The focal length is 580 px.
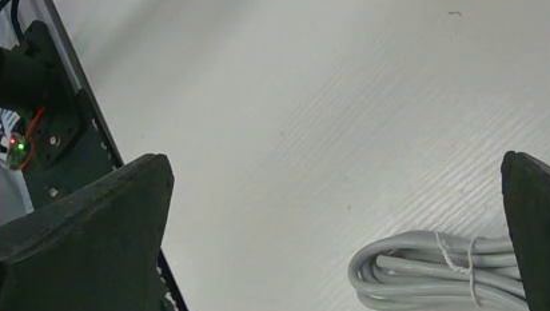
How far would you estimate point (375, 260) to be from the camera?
1.172 feet

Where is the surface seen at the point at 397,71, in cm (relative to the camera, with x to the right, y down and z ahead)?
(8.7, -5.9, 39.8)

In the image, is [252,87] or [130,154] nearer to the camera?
[252,87]

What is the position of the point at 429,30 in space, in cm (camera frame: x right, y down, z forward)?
(10.8, -8.7, 38.8)

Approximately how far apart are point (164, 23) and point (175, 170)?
0.15 metres

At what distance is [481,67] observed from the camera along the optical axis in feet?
1.18

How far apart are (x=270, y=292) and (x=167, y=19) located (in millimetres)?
291

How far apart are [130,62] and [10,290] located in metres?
0.54

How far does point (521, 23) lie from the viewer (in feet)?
1.14

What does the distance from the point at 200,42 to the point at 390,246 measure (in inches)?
10.86

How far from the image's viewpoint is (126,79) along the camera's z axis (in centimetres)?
59.5

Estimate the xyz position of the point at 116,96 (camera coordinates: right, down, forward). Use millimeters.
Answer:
(-157, -60, 597)

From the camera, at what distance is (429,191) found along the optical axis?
36.7 cm

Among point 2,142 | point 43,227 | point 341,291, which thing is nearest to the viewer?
point 43,227

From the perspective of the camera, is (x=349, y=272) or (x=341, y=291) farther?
(x=341, y=291)

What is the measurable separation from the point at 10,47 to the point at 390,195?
56.9cm

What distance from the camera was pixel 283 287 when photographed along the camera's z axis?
42.5 centimetres

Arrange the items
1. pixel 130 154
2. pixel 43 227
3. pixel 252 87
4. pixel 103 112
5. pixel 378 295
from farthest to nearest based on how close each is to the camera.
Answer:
pixel 103 112
pixel 130 154
pixel 252 87
pixel 378 295
pixel 43 227

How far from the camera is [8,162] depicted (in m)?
0.67

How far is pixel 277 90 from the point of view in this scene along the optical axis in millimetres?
466

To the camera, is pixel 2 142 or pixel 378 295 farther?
pixel 2 142

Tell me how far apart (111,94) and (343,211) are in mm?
310

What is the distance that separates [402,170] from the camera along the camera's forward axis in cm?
38.1
